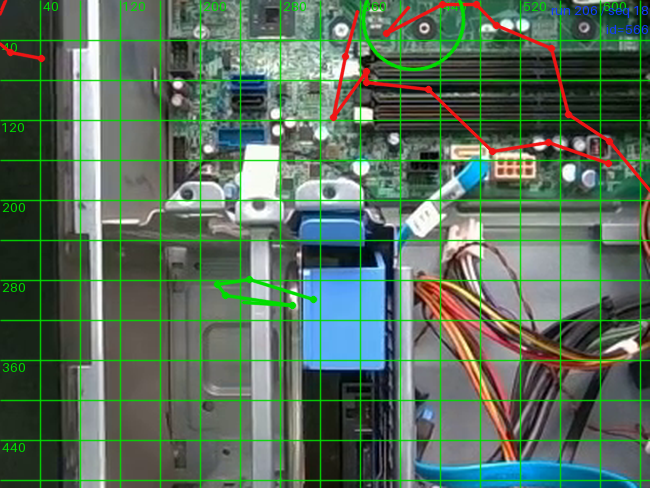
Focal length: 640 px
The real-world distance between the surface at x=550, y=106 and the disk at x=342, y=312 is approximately 188 millimetres.
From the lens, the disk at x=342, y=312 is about 164 millimetres away.
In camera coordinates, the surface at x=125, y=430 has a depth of 238 millimetres.
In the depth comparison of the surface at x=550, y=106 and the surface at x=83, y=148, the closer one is the surface at x=83, y=148.
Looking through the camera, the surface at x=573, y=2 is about 304 millimetres away.
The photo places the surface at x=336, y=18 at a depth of 310 millimetres.
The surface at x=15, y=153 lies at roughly 151 millimetres from the camera.
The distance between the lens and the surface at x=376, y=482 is 169 millimetres.
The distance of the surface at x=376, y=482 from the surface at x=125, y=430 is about 113 millimetres.
